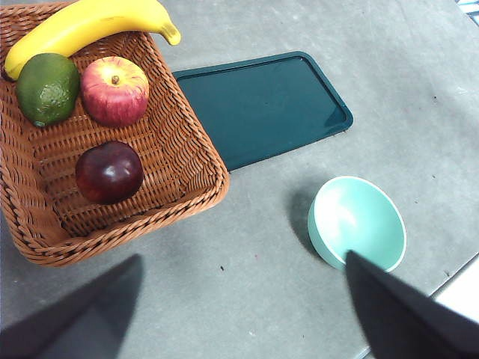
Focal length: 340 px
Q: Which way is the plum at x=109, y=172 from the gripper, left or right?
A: I'd say left.
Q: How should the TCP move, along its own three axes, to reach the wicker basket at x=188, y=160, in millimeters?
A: Move the gripper 65 mm left, 42 mm down and 260 mm forward.
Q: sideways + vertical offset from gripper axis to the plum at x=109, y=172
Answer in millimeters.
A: In the tool frame, pointing the fingers straight at the plum at x=109, y=172 calls for a shift of 124 mm left and 31 mm down.
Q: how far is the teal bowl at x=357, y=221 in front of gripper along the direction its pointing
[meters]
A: That'd be 0.304 m.
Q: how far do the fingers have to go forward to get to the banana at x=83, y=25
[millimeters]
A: 303 mm or so.
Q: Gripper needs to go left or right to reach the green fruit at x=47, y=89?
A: For the green fruit at x=47, y=89, it's left.
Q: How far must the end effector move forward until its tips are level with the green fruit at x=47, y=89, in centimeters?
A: Close to 24.1 cm.
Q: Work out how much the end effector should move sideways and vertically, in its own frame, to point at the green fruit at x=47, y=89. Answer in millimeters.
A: The alignment correction needed for the green fruit at x=47, y=89 in gripper coordinates is 196 mm left and 37 mm up.
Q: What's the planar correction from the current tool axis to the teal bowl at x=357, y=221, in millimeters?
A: The alignment correction needed for the teal bowl at x=357, y=221 in the gripper's own frame is 150 mm right and 142 mm down.
